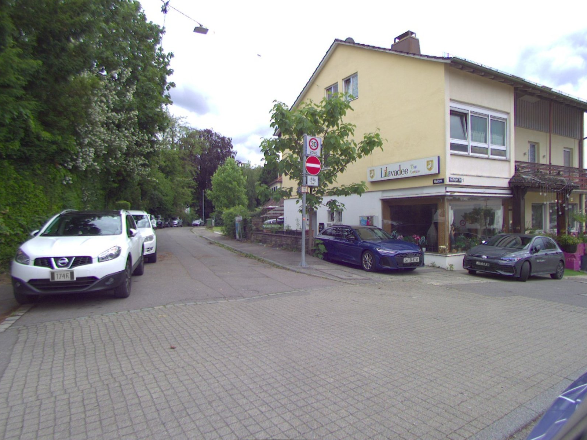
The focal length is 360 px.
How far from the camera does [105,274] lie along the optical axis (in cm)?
595

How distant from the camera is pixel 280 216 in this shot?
26663 mm

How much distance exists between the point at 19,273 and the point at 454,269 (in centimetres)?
1239

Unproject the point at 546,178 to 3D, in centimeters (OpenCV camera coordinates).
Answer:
(1051, -168, 1561)

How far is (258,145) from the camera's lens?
14.8m

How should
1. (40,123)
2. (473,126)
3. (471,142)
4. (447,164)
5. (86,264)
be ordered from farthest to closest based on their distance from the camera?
(473,126), (471,142), (447,164), (40,123), (86,264)

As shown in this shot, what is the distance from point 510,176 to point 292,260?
985 cm

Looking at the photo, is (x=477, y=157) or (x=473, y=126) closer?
(x=477, y=157)

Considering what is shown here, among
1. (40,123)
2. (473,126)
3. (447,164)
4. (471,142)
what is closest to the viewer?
(40,123)

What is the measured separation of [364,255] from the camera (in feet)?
39.0

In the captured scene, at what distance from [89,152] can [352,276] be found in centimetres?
828

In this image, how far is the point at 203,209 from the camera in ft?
251

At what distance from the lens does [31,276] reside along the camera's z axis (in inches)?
218

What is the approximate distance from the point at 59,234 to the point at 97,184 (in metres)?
7.09

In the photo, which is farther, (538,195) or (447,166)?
(538,195)

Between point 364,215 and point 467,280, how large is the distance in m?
6.24

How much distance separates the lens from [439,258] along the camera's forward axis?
13.5m

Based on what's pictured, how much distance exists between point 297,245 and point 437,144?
6383mm

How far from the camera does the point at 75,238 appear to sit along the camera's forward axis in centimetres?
627

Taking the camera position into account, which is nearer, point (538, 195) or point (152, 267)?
point (152, 267)

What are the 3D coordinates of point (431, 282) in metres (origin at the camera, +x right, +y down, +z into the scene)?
(3.64, 1.58, 9.80)

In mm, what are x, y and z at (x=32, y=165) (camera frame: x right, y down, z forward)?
(-6433, -1287, 8684)

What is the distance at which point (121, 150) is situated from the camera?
44.4 feet
